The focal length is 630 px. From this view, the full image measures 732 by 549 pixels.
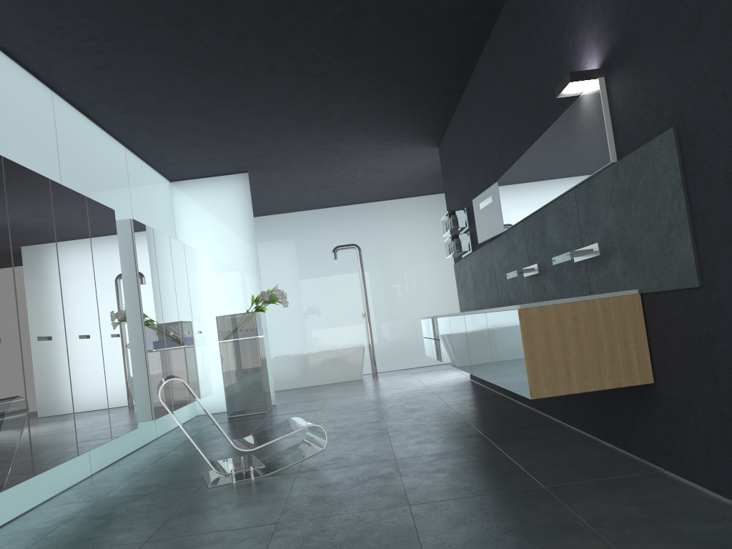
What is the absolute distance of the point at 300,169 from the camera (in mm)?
10526

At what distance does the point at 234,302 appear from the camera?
10133 mm

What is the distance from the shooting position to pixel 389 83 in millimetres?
7254

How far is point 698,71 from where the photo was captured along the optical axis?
289 cm

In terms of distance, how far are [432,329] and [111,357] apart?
154 inches

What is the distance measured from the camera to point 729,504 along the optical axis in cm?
306

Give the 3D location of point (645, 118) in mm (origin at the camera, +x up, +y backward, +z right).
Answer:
(921, -3432, 1515)

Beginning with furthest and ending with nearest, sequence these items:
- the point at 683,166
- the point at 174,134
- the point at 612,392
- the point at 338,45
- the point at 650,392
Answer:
the point at 174,134 → the point at 338,45 → the point at 612,392 → the point at 650,392 → the point at 683,166

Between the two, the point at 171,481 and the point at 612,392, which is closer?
the point at 612,392

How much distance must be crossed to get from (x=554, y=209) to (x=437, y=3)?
212 centimetres

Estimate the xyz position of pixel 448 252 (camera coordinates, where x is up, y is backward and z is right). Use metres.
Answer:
(0.52, -9.25, 1.21)

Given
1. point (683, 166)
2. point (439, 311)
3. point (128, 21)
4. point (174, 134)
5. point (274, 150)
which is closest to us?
point (683, 166)

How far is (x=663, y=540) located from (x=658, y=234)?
1562mm

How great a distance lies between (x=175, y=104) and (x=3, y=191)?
3050 mm

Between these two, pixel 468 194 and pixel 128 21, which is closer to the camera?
pixel 128 21

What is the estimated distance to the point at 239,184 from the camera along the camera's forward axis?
33.6 feet

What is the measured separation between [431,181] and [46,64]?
8.30m

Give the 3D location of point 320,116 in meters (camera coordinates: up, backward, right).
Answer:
(2.19, -8.09, -0.58)

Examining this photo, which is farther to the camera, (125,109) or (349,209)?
(349,209)

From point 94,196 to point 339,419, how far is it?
3777 millimetres

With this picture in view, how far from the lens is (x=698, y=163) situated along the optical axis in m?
2.99

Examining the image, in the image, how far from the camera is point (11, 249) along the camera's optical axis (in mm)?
4356

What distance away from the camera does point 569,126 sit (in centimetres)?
445
